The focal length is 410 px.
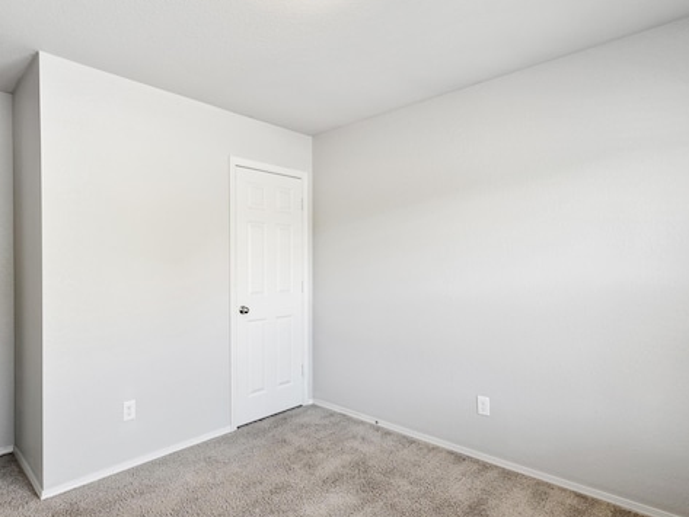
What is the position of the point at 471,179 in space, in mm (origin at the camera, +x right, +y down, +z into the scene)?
(820, -519, 2830)

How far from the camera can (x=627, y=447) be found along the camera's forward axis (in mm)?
2297

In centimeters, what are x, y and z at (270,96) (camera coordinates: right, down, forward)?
(-54, -113, 285)

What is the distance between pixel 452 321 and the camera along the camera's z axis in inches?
114

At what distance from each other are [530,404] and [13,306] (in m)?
3.40

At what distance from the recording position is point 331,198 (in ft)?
11.9

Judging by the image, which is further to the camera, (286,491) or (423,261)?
(423,261)

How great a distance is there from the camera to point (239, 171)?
3168 millimetres

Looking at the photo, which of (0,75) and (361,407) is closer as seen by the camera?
(0,75)

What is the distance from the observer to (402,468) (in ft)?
8.54

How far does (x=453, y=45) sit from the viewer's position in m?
2.32

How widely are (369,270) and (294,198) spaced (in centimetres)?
93

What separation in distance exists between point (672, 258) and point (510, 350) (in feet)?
3.07

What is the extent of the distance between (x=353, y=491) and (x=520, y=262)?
5.49 ft

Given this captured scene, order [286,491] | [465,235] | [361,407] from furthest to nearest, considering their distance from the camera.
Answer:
[361,407] → [465,235] → [286,491]

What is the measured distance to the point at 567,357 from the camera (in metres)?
2.47

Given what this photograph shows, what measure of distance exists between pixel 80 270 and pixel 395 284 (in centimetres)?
214

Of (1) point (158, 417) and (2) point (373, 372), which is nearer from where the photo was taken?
(1) point (158, 417)

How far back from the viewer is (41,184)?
2.11 metres

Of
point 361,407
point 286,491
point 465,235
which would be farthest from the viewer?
point 361,407

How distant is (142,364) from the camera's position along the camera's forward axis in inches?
99.5

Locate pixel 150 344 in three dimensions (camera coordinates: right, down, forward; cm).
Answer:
(-129, 57, 257)

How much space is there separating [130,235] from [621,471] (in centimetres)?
309
